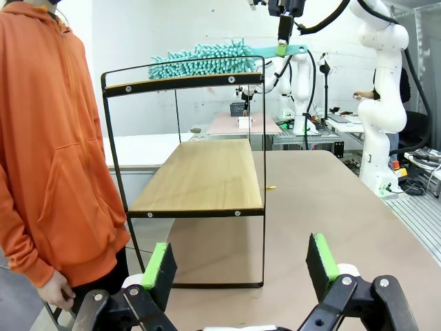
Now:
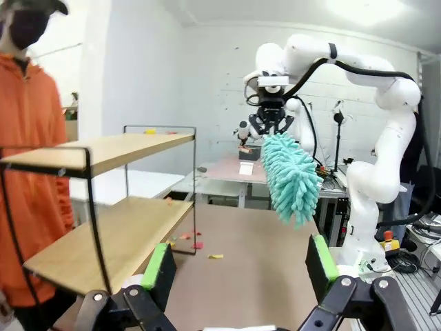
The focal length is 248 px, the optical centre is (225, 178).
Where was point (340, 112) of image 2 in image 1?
[325, 63]
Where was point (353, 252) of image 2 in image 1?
[373, 178]
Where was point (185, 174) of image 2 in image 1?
hidden
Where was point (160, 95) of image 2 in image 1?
[143, 63]
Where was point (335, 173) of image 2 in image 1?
[326, 121]
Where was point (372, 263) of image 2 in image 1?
[389, 187]
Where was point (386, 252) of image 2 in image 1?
[398, 178]
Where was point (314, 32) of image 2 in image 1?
out of view
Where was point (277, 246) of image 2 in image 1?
[315, 175]
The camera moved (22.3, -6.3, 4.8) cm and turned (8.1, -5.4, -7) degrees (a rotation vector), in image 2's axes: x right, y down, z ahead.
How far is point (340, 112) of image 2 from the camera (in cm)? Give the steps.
Same point in image 1: (325, 63)
Lens distortion: too large to triangulate
Estimated depth ≈ 212.0 cm
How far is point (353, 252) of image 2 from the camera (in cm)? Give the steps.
Same point in image 1: (373, 178)
Lens distortion: too large to triangulate
Estimated depth ≈ 79.3 cm
